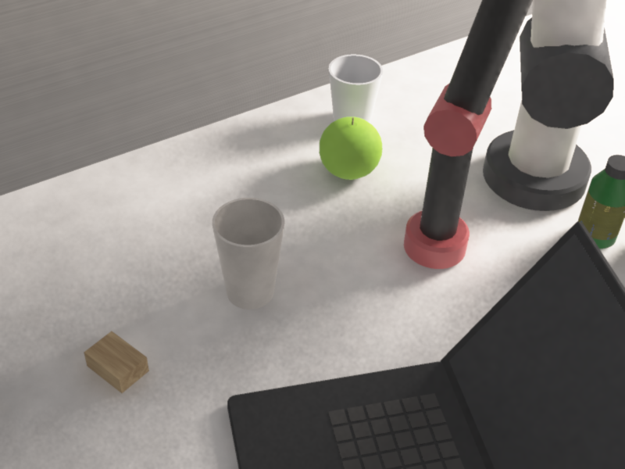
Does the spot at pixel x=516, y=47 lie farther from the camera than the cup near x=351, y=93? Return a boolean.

True

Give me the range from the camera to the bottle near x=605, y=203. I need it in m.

1.014 metres.

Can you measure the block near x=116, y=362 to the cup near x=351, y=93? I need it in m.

0.490 metres.

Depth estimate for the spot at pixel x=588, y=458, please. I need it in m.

0.730 metres.

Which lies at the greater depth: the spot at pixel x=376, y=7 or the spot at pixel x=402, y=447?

The spot at pixel x=376, y=7.

